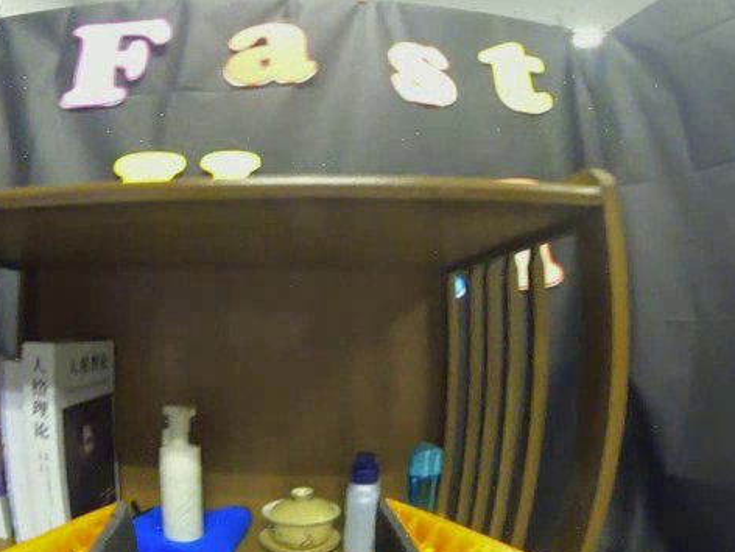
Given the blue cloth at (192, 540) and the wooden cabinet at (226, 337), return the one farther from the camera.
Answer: wooden cabinet
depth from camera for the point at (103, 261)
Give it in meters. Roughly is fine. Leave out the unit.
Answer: 0.50
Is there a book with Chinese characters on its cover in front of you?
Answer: Yes, on the left
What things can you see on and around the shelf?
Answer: Books, white pump bottle, blue cloth, lidded bowl, blue-capped bottle, teal-topped container, yellow items, wall letters
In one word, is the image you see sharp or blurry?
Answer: Blurry
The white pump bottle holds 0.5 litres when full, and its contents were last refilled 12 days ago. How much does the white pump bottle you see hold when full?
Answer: 0.5 litres
